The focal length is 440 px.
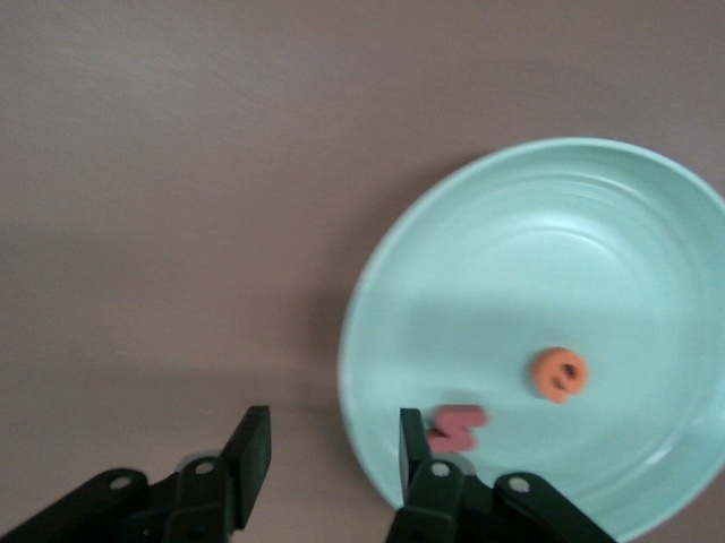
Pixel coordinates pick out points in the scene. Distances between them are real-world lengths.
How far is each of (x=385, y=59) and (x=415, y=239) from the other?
82mm

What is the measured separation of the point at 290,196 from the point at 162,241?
0.063m

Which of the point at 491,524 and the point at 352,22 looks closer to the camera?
the point at 491,524

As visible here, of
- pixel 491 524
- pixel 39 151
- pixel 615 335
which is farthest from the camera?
pixel 615 335

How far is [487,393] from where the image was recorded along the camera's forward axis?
0.217m

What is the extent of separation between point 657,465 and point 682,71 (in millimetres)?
194

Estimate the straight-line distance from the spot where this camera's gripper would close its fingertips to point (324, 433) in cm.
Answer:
6.1

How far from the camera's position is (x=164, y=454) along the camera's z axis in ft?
0.712

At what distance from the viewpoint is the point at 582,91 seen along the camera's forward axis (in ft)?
0.666

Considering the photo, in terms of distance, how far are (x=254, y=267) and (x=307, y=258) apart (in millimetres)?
25

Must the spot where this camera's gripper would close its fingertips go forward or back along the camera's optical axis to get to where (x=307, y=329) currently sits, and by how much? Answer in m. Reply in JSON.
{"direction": "forward", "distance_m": 0.048}

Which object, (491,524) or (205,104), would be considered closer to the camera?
(491,524)

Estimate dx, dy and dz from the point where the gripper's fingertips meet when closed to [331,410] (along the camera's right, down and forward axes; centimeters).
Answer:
(-0.6, 0.9, 5.5)

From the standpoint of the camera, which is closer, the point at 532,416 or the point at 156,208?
the point at 156,208

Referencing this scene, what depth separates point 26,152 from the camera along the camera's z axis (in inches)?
7.52

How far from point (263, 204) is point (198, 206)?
29 mm

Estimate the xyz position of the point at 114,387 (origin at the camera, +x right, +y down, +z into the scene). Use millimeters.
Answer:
(-121, 55, 210)

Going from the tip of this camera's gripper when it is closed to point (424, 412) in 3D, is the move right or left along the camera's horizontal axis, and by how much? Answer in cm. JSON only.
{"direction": "right", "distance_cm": 4.0}

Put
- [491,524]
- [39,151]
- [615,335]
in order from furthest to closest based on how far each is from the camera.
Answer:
[615,335], [39,151], [491,524]

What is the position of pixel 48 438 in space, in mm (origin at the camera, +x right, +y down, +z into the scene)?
(-155, 81, 212)

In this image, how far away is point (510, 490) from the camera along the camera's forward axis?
0.343 feet

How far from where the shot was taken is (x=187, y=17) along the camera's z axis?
187 millimetres

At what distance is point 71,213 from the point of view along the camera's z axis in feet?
0.644

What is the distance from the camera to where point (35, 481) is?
21.5 centimetres

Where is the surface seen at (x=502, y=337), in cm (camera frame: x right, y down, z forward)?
(6.7, 3.1, 21.3)

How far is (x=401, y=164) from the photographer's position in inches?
7.97

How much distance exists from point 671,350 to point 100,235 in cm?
28.1
